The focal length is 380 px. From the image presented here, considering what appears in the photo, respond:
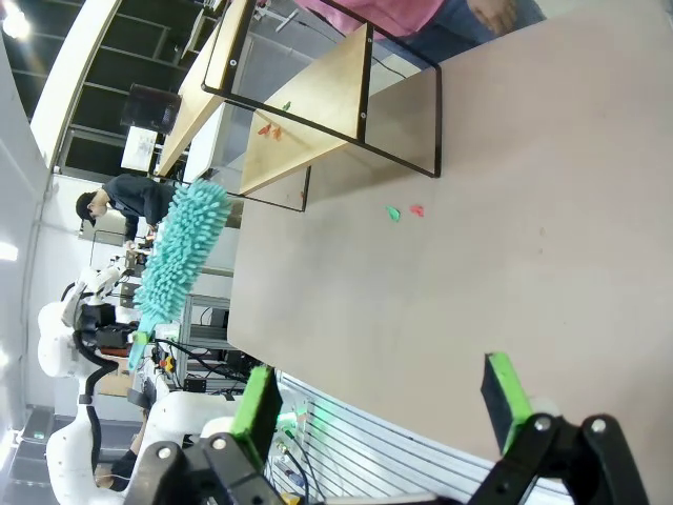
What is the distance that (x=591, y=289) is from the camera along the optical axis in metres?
0.340

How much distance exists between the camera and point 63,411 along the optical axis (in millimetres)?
4212

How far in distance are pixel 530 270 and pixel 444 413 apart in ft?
0.732

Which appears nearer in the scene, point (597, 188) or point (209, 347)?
point (597, 188)

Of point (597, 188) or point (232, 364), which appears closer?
point (597, 188)

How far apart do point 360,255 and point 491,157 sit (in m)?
0.294

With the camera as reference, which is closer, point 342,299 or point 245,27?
point 245,27

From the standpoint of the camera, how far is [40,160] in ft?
11.775

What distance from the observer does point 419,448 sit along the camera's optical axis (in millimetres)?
651

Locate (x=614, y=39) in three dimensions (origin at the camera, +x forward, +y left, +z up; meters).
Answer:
(0.318, -0.344, 0.273)

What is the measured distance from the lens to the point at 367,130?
713mm

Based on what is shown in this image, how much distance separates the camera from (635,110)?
0.304 m

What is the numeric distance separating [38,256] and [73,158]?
1432 mm

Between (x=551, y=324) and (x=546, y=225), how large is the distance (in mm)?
115

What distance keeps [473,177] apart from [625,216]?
224mm

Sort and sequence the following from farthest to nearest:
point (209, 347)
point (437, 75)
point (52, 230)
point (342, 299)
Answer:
point (52, 230) → point (209, 347) → point (342, 299) → point (437, 75)

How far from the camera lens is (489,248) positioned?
46.1 cm

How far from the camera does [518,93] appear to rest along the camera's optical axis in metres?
0.442

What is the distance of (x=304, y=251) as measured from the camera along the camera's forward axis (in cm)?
83.4

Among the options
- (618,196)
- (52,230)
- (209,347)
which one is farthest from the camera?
(52,230)

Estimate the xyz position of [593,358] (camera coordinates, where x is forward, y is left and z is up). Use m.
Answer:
(0.325, -0.270, -0.104)

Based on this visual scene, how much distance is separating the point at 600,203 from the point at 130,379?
3119mm

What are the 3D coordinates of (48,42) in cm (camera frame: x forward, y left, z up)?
(358.5, 412.8, 310.0)
